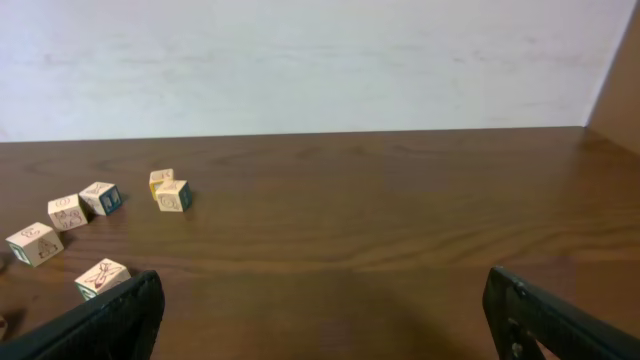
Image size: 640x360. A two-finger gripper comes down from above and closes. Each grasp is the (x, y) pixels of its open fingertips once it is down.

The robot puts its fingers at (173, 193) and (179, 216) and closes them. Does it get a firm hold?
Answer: No

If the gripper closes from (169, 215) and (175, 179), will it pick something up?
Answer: Yes

